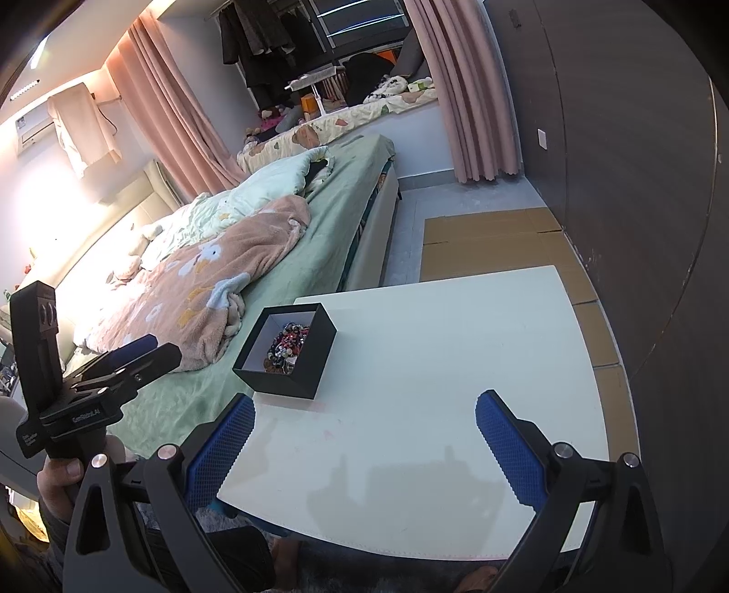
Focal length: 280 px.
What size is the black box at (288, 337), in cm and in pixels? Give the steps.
True size ≈ 13.3 cm
Edges: (270, 393), (300, 304)
Size in the image = √((300 - 270)² + (393 - 304)²) = 94 px
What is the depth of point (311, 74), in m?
1.329
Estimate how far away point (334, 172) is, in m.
1.045
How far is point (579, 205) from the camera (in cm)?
77.5
